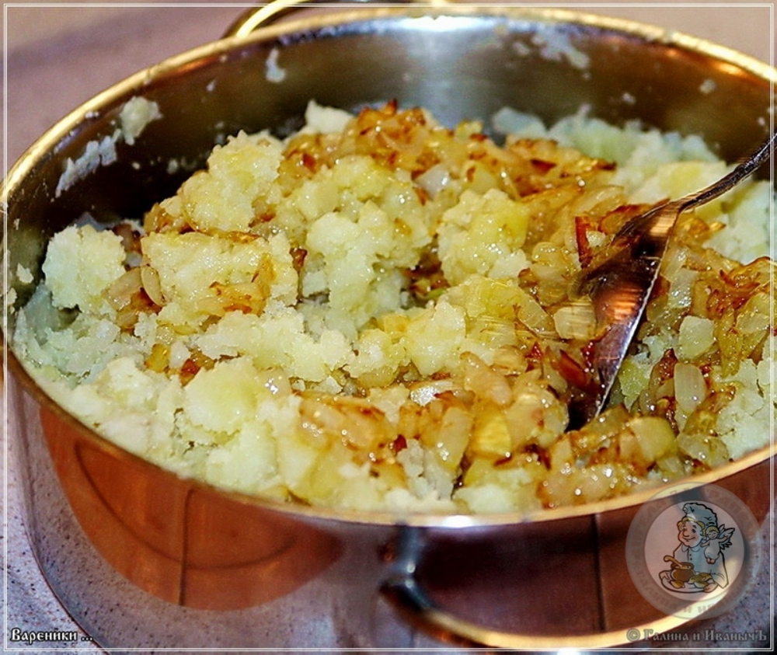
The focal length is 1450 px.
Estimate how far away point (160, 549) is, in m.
0.350
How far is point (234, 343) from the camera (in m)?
0.395
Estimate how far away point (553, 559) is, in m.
0.330
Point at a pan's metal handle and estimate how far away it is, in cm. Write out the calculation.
Position in the image: (453, 624)
Edge pixels: (385, 580), (656, 631)
Size in the image = √((656 - 385)² + (631 - 580)²) = 276 px
Actual size ≈ 6.3 cm
Distance from the camera = focal length × actual size / size in the image = 1450 × 6.3 / 276 = 33.1 cm
